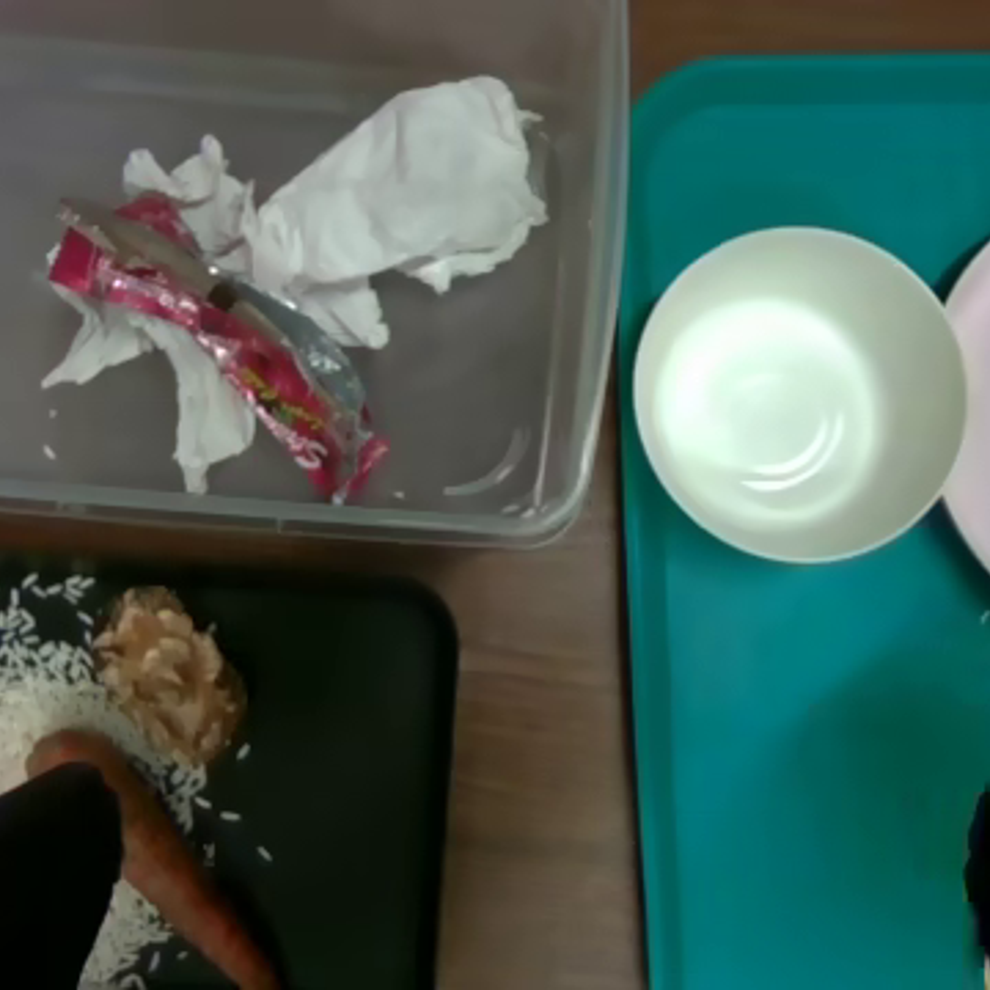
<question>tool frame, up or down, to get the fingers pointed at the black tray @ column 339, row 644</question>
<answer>down</answer>
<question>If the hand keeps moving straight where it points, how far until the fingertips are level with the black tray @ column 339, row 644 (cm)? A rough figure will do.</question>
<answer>21</answer>
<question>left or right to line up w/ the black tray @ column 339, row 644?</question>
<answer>left</answer>
